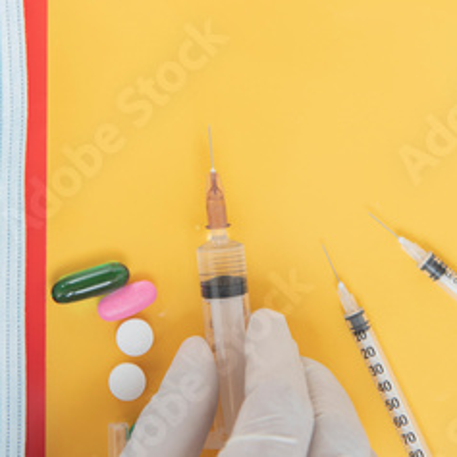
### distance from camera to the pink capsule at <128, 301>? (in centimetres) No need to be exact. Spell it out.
Thirty-one centimetres.

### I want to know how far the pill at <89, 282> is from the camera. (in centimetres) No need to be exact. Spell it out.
Thirty-one centimetres.

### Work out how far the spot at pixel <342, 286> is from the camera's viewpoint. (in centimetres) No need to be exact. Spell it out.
Thirty-one centimetres.

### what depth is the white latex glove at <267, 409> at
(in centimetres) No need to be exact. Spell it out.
Twenty-eight centimetres.

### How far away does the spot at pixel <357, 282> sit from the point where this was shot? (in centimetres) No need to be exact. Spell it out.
Thirty-two centimetres.

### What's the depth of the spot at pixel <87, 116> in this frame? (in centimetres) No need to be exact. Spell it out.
Thirty-two centimetres.

